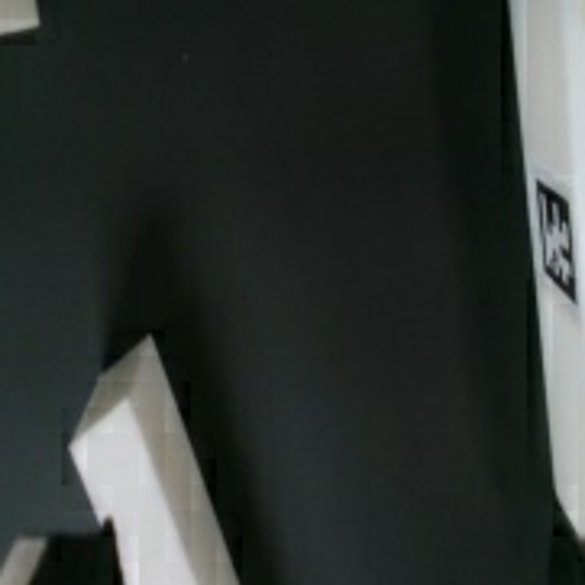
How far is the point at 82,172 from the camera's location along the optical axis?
0.173 meters

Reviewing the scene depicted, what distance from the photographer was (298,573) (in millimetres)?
204

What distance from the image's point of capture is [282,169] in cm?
17.5

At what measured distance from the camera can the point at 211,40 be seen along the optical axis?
0.546 feet

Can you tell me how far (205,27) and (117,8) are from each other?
2.7 centimetres

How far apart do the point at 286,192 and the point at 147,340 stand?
5.7cm

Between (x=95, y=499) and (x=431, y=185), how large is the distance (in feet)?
0.409

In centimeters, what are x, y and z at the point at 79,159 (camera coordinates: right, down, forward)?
(-7.1, -2.5, 17.2)

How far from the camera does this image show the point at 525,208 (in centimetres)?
18.0

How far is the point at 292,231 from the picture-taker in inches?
7.03

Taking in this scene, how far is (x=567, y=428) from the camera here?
0.587ft

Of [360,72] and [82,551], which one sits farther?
[360,72]

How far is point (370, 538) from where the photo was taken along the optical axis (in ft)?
0.665

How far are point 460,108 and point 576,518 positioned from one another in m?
0.094

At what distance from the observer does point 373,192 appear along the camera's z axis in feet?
0.581

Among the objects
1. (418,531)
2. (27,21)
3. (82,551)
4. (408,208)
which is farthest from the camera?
(418,531)

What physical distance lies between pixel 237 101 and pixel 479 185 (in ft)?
0.280

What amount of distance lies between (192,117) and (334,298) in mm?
61

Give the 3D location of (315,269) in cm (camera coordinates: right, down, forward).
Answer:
(0.8, -0.5, 18.1)

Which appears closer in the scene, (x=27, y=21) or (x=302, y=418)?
(x=27, y=21)

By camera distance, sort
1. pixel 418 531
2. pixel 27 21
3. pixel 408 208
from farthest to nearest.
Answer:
pixel 418 531 > pixel 408 208 > pixel 27 21

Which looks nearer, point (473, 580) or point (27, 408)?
point (27, 408)

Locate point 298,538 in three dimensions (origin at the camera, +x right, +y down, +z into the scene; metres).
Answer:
(0.003, 0.055, 0.201)
